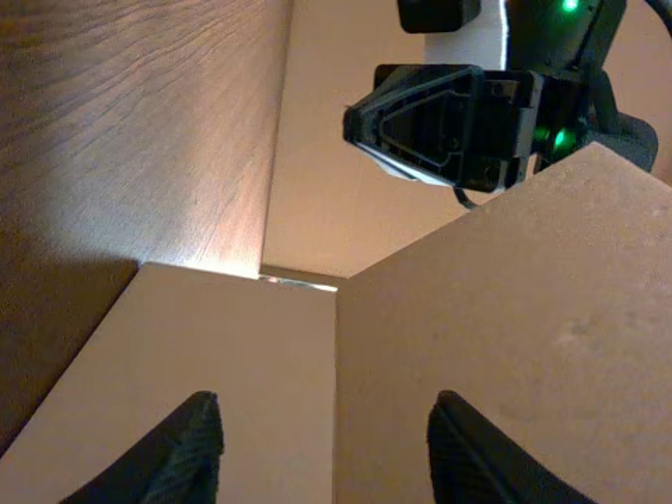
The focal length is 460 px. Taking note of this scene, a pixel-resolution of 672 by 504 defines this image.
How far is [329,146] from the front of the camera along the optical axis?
892 millimetres

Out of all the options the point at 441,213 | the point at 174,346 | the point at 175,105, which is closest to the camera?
the point at 174,346

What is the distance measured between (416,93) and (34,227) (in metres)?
0.184

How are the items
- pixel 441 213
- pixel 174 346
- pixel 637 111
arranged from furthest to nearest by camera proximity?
pixel 441 213
pixel 637 111
pixel 174 346

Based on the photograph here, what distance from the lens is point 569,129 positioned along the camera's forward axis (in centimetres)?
32.2

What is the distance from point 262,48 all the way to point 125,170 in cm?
34.6

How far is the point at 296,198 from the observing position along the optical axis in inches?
37.69

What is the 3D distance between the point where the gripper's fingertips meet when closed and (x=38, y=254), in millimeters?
101

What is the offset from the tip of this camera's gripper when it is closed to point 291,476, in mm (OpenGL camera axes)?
(-12, -36, -46)

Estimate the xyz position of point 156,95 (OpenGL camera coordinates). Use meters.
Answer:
(-0.082, 0.071, -0.207)

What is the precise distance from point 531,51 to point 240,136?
259 millimetres

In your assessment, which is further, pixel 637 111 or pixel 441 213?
pixel 441 213

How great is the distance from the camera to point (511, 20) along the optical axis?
30.2cm

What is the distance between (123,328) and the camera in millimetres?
185

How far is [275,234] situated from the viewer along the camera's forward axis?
3.309 feet

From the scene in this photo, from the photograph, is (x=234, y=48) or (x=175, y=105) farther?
(x=234, y=48)

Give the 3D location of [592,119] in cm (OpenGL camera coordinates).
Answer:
(18.0, 9.3, -31.7)

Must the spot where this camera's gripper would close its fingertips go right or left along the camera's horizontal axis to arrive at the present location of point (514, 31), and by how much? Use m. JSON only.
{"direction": "right", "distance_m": 0.121}

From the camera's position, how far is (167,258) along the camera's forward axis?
0.264m

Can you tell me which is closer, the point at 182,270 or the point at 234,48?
the point at 182,270

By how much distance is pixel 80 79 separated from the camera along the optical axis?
0.141 metres

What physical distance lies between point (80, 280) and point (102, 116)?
59 mm

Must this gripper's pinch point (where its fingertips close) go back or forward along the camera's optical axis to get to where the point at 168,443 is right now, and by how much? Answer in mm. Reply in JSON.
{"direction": "back", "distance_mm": 26}

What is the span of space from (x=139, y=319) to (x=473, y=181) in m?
0.191

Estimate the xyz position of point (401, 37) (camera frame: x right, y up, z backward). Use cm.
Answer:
(11.2, 37.0, -78.1)

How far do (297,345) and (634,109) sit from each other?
0.860 m

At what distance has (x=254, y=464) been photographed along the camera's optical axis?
0.142m
